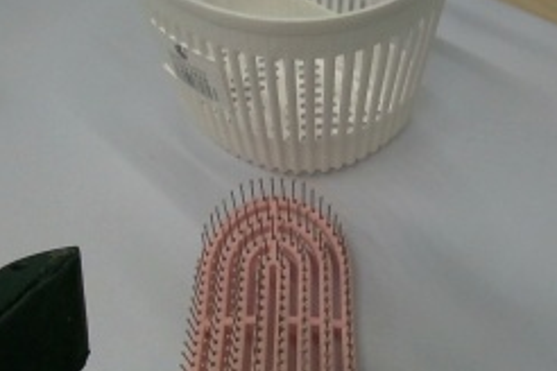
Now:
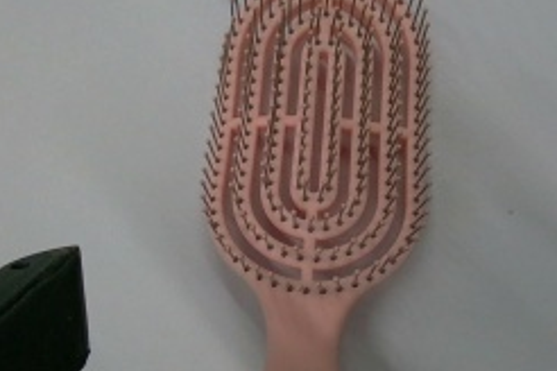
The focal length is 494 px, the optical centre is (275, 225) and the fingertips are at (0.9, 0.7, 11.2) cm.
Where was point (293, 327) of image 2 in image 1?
out of view
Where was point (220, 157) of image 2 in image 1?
[196, 351]
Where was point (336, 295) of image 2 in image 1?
out of view
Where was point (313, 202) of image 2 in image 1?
out of view
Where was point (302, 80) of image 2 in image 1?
[257, 288]
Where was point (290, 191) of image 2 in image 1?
out of view
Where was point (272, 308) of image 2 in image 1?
out of view
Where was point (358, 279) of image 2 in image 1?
out of view
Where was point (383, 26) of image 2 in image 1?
[316, 243]
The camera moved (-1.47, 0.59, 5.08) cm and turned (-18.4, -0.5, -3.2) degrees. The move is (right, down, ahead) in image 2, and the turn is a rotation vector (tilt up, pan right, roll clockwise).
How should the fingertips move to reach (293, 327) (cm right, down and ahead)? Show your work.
In image 1: out of view, so can't triangulate
Depth by eye ≈ 13.9 cm
Right of the camera = (x − centre x) × depth / focal length = (293 − 275) × 13.9 / 494 = 0.5 cm
Down from the camera = (y − centre y) × depth / focal length = (327 − 225) × 13.9 / 494 = 2.9 cm
From the fingertips = (right, down, depth) − fingertips = (0.5, 2.9, 13.9) − (0.9, 0.7, 11.2) = (-0.4, 2.2, 2.7) cm
Between the fingers? no
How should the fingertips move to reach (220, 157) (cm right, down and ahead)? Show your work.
In image 1: (196, 351)
Lens distortion: small
With the camera's turn undone = (196, 351) rotated by (18.4, 0.5, 3.2) degrees = (200, 185)
Parallax in y = 185 − 157 = 28 px
Pixels from centre = 185 − 225 = -40 px
Depth = (focal length × move down − pixels from centre × move ahead) / parallax = (494 × 0.59 − (-40) × 5.08) / 28 = (291.46 − (-203.2)) / 28 = 494.66 / 28 = 17.7 cm
Right of the camera = (x − centre x) × depth / focal length = (220 − 275) × 17.7 / 494 = -2.0 cm
Down from the camera = (y − centre y) × depth / focal length = (157 − 225) × 17.7 / 494 = -2.4 cm
From the fingertips = (right, down, depth) − fingertips = (-2.0, -2.4, 17.7) − (0.9, 0.7, 11.2) = (-2.9, -3.1, 6.5) cm
Between the fingers? no
